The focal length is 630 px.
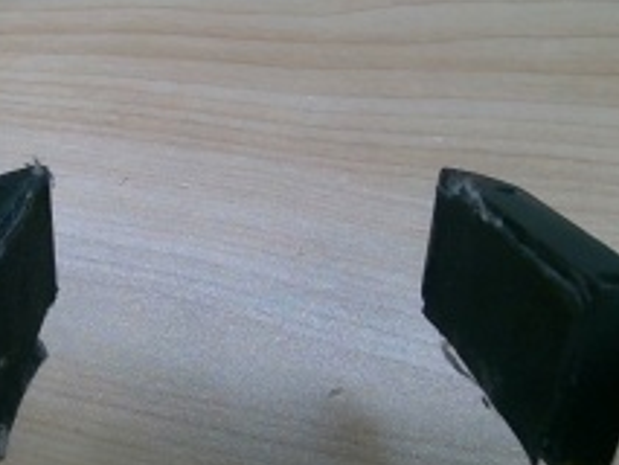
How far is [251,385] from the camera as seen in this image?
0.126 metres

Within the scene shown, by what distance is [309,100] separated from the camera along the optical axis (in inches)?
6.58

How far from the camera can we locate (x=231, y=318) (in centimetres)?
13.3

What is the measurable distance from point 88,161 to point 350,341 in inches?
2.93

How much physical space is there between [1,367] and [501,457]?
0.093m

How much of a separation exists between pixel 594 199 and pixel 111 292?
4.46 inches

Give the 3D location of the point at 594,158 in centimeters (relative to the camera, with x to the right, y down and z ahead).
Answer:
(6.8, -1.9, 16.8)

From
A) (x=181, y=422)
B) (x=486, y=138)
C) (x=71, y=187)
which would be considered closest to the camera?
(x=181, y=422)

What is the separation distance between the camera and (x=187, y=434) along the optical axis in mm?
119

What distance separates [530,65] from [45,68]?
133mm

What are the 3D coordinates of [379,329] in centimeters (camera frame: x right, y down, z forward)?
(1.3, 2.0, 13.6)

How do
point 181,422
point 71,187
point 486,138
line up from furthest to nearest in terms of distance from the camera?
point 486,138, point 71,187, point 181,422

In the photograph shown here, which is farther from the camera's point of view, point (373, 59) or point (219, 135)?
point (373, 59)

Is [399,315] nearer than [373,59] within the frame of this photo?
Yes

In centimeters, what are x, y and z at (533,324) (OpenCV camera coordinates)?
(2.6, 1.1, 8.1)

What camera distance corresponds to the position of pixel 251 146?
0.157 m

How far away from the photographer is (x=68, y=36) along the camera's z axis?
170 mm

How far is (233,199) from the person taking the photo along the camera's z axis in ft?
0.486

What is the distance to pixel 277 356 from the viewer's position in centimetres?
13.0

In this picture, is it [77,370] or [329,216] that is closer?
[77,370]

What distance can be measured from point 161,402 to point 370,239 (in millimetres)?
58

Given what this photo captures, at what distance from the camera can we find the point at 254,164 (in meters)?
0.154
